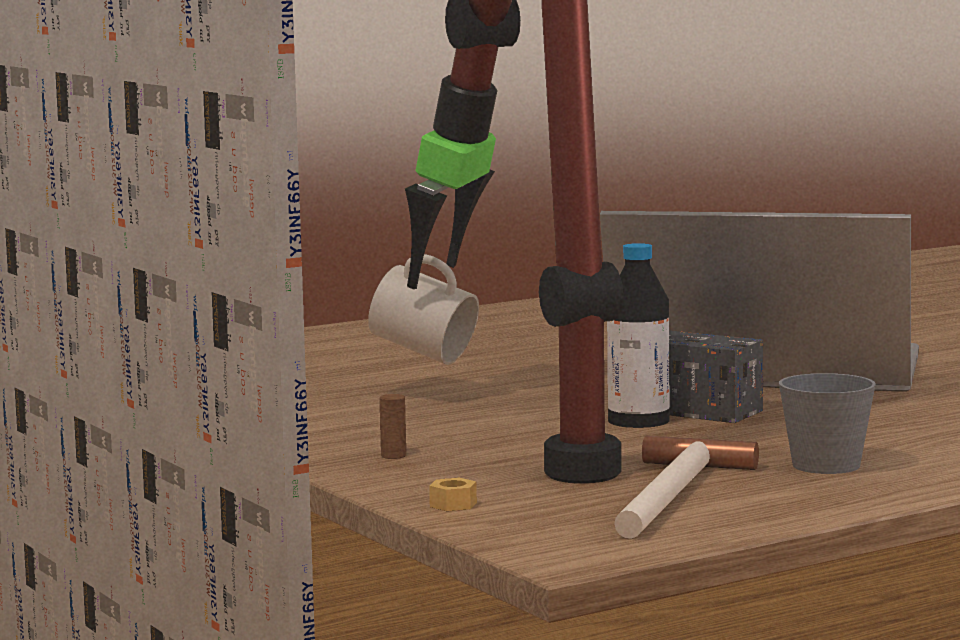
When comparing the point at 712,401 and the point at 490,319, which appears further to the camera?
the point at 490,319

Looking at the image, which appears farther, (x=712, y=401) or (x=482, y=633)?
(x=482, y=633)

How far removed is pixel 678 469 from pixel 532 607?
299 millimetres

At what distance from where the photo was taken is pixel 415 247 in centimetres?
234.1

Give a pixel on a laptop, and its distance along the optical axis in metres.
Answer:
(785, 285), 2.404 metres

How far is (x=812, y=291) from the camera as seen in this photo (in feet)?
7.874

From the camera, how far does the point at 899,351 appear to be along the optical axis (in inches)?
94.96

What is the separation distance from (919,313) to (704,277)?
0.595m

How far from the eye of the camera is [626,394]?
2.283m

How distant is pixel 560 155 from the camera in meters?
2.037

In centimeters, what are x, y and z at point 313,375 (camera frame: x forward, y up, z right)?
(258.7, -6.6, -19.7)

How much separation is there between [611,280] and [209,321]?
0.503m

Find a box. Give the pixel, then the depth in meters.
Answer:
[715,376], 2.301 meters

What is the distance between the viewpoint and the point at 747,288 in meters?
2.416

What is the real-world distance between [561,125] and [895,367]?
23.45 inches

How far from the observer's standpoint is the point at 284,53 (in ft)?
5.059

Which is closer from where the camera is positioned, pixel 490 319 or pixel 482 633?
pixel 490 319

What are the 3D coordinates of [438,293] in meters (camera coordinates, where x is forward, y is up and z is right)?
(2.388, 0.029, -0.045)

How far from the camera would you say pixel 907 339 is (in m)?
2.403
